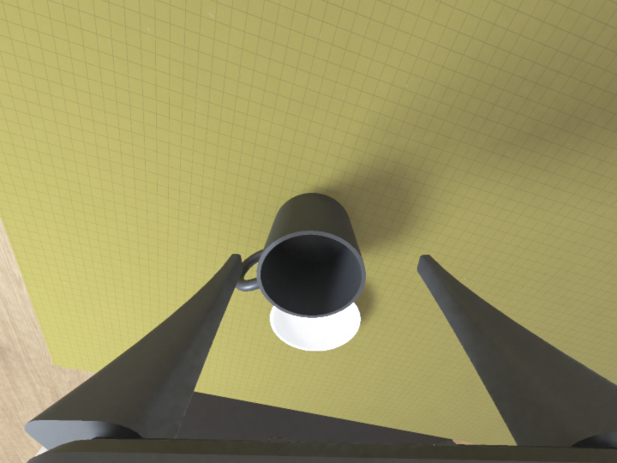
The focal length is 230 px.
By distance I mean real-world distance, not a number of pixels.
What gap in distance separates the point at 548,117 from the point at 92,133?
1.302 feet

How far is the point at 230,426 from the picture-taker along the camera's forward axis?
22.47 inches

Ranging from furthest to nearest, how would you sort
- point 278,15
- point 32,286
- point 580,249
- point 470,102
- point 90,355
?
point 90,355 → point 32,286 → point 580,249 → point 470,102 → point 278,15

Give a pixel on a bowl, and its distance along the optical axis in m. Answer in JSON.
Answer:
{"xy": [316, 328], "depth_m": 0.307}

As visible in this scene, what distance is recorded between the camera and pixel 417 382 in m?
0.368

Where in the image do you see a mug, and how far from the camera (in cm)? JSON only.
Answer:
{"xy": [308, 260], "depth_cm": 26.0}

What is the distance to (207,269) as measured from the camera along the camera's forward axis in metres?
0.275

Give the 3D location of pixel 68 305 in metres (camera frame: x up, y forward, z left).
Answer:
(-0.100, 0.309, 0.323)

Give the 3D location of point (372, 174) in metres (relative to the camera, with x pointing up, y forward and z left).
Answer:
(0.054, 0.218, -0.061)

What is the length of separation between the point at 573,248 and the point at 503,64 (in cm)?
21.3

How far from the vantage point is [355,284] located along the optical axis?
18.8 cm

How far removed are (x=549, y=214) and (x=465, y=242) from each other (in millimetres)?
80

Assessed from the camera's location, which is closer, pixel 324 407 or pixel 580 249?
pixel 580 249

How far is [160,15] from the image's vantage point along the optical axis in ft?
0.555

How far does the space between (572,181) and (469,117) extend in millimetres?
125

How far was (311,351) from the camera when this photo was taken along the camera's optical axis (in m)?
0.340

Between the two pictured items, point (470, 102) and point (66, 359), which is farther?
point (66, 359)

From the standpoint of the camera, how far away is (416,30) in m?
0.169

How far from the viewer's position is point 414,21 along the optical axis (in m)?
0.167
